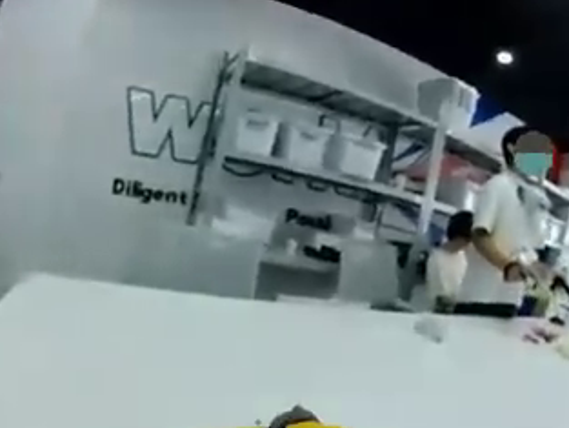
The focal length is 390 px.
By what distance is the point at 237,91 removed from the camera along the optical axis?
2.10m

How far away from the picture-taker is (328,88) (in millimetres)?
2472

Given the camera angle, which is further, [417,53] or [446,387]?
[417,53]

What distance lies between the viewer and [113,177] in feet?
8.04

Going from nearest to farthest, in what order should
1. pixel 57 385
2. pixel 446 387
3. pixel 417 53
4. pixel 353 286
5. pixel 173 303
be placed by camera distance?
pixel 57 385, pixel 446 387, pixel 173 303, pixel 353 286, pixel 417 53

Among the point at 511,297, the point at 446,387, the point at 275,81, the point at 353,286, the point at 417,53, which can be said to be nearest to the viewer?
the point at 446,387

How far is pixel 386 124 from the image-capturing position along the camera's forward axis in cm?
316.7

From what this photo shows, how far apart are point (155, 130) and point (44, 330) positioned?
216.7 centimetres

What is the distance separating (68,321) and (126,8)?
2.50m

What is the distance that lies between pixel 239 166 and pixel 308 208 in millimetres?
652

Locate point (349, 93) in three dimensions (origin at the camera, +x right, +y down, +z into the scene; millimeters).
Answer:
(448, -821, 2523)

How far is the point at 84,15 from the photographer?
87.02 inches

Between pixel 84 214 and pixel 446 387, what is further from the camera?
pixel 84 214

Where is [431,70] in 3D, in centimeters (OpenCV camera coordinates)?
(149.9, -148.0, 354.4)

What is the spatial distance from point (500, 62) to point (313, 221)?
8.342ft

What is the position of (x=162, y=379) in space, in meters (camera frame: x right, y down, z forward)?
(-0.191, 0.259, 0.547)

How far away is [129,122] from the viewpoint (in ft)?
8.08

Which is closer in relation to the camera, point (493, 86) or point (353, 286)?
point (353, 286)

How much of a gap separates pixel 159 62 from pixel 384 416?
8.596 ft

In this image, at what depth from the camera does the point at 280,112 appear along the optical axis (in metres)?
2.92

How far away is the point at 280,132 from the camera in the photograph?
7.811 feet

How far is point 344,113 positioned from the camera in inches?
121.52

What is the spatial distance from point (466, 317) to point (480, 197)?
1.762ft
